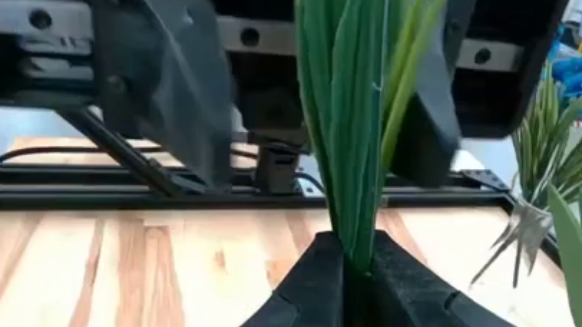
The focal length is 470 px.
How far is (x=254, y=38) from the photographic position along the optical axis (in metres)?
0.152

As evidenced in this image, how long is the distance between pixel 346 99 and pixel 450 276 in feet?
1.782

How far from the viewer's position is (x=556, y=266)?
0.626 metres

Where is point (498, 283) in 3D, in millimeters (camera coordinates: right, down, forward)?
(261, 151, 572)

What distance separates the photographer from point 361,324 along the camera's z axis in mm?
94

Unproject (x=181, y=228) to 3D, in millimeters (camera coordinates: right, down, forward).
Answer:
(-135, 81, 580)

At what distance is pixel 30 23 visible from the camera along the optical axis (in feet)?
0.457

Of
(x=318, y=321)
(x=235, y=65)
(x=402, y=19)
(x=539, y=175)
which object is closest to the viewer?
(x=318, y=321)

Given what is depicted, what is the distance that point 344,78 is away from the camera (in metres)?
0.091

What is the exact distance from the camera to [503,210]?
0.739 metres

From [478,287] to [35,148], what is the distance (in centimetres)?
62.1

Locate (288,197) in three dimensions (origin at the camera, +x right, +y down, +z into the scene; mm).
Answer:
(-2, 47, 650)

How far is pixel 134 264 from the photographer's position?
51.8 centimetres

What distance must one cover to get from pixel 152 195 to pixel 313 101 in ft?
1.789

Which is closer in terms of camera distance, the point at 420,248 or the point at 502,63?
the point at 502,63

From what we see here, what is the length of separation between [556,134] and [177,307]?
1.295 ft

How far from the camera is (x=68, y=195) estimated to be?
22.94 inches

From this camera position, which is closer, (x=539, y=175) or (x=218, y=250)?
(x=539, y=175)

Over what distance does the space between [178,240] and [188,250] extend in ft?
0.071

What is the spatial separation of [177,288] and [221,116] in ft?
1.462

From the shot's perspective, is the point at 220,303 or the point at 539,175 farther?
the point at 220,303

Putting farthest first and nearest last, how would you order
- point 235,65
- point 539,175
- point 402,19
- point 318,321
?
point 539,175
point 235,65
point 402,19
point 318,321

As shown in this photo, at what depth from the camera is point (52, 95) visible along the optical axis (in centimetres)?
15.2
